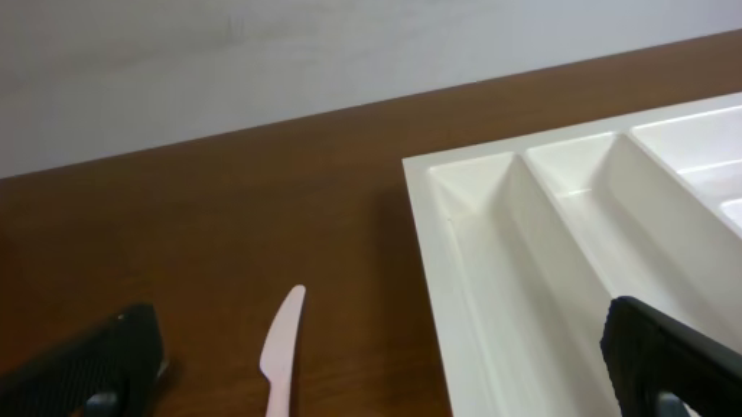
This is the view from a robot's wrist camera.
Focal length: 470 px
Q1. Is the tray at pixel (670, 205) left or right of the gripper, and by how much?
A: 192 mm to the left
B: 192 mm to the right
A1. B

Q2. Distance from the jaw tips to the knife at pixel (276, 361) along the approach axis?
A: 227 mm
B: 140 mm
C: 366 mm
A2. B

Q3. How far does the TCP still need to travel forward to reach the level of the tray at pixel (670, 205)?
A: 196 mm
B: 1488 mm
C: 758 mm
D: 386 mm
A3. A

Q4. Is the target, the knife at pixel (276, 361), left or right of where the fingers are?
A: right
B: left
A4. B

